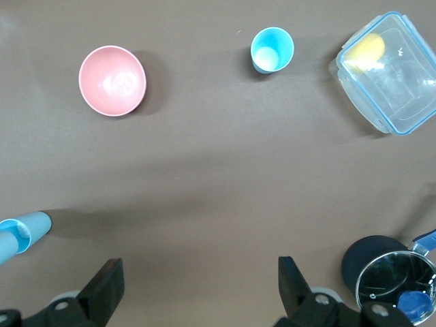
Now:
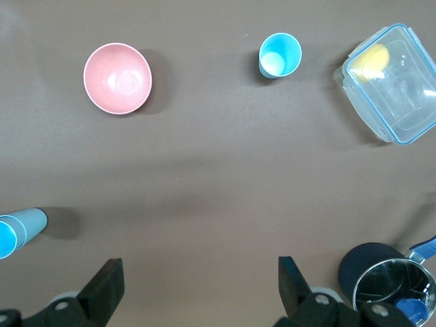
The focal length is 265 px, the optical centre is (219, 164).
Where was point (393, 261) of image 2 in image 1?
[395, 253]
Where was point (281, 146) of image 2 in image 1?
[278, 142]
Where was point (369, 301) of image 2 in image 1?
[372, 295]
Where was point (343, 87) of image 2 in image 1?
[339, 79]
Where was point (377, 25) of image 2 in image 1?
[372, 14]
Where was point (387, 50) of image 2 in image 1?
[382, 39]
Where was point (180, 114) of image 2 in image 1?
[176, 114]
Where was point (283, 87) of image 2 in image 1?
[278, 82]
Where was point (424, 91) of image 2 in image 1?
[422, 79]
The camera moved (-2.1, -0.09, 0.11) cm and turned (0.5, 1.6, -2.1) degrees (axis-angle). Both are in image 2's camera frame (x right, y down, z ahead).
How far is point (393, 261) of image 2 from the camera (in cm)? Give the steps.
Match in image 1: (395, 253)
Lens distortion: small
Without the rotation = (395, 253) rotated by (-0.5, -1.6, 2.1) degrees = (382, 260)
Disparity in x = 382 - 393 = -11 px
Pixels from centre = 382 - 219 = 163 px
Depth = (focal length * move right - pixels from centre * move ahead) / disparity = (265 * (-2.1) - 163 * 0.11) / (-11) = (-556.5 - 17.93) / (-11) = -574.43 / (-11) = 52.2 cm
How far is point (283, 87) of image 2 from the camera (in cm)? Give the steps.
Match in image 1: (278, 82)
Lens distortion: small
Without the rotation = (278, 82) rotated by (-0.5, -1.6, 2.1) degrees = (273, 87)
Disparity in x = 273 - 283 = -10 px
Pixels from centre = 273 - 219 = 54 px
Depth = (focal length * move right - pixels from centre * move ahead) / disparity = (265 * (-2.1) - 54 * 0.11) / (-10) = (-556.5 - 5.94) / (-10) = -562.44 / (-10) = 56.2 cm
